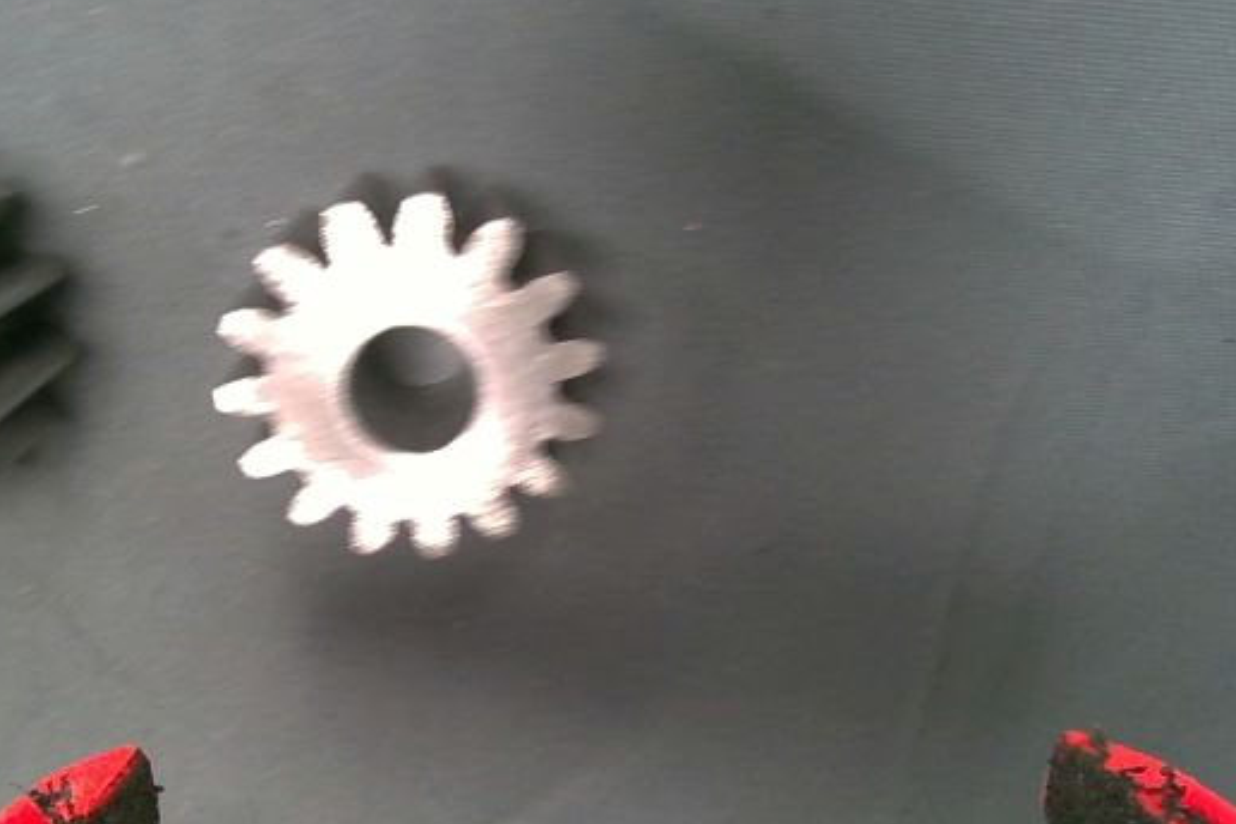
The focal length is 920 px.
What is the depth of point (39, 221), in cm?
11.6
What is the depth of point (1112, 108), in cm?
11.7
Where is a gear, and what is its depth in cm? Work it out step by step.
Location: (379, 283)
Endpoints: (403, 522), (414, 197)
Apparent size = sqrt((414 - 403)**2 + (522 - 197)**2) = 325 px
True size ~ 3.8 cm
Depth = focal length * true size / apparent size = 920 * 3.8 / 325 = 10.8 cm
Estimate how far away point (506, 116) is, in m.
0.113
